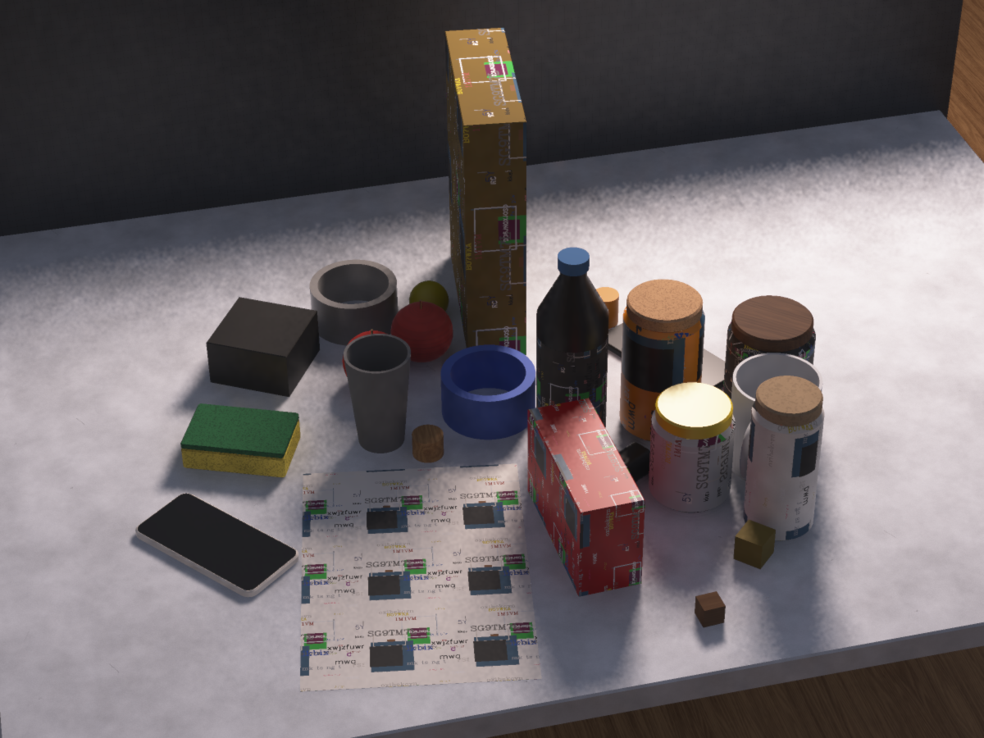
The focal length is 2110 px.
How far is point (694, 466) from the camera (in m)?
1.972
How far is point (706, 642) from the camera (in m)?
1.871
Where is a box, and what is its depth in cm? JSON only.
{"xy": [263, 346], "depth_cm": 214.9}
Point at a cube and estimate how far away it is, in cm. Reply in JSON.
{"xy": [709, 609], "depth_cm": 187.5}
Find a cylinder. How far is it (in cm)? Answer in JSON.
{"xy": [427, 444], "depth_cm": 206.3}
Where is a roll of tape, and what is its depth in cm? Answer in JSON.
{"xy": [486, 408], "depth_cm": 208.3}
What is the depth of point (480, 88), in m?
2.106
